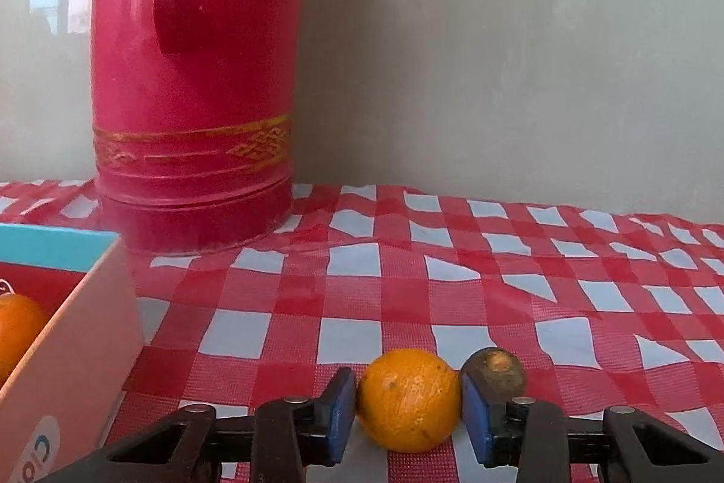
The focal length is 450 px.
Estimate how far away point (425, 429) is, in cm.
14.4
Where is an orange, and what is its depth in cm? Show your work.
Pixel: (409, 393)
Opposite edges: (408, 348), (408, 452)
Size in pixels = 452 - 348 = 104 px
Real size ≈ 3.6 cm
Depth = focal length · real size / size in pixels = 450 · 3.6 / 104 = 15.6 cm
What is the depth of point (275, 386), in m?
0.177
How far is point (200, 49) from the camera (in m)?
0.197
